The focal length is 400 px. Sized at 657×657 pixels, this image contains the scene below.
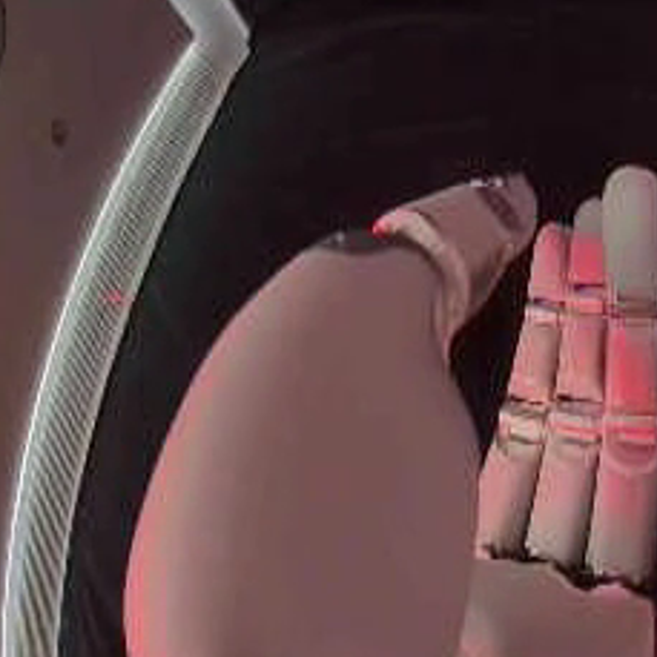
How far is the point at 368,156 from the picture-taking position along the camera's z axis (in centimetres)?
86.8

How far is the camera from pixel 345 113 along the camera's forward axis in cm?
96.1

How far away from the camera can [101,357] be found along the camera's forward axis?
135.9 centimetres

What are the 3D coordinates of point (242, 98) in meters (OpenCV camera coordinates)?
(-0.337, -0.645, 1.320)

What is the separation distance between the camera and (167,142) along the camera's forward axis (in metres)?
1.37

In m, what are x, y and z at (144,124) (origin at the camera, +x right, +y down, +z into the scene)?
(-0.719, -0.589, 1.348)

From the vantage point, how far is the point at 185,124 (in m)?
1.39

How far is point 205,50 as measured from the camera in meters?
1.36

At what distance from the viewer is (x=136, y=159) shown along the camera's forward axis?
1323 millimetres

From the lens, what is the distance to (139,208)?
136.4 cm

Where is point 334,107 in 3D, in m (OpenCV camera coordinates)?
(-0.004, -0.474, 0.995)

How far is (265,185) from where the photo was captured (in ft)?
3.53
